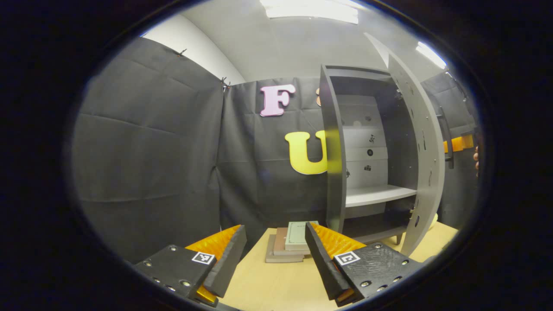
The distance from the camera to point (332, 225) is 21.1 inches.
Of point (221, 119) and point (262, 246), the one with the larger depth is point (221, 119).
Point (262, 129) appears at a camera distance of 41.6 inches.
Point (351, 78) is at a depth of 20.7 inches.
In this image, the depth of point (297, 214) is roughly 36.5 inches.
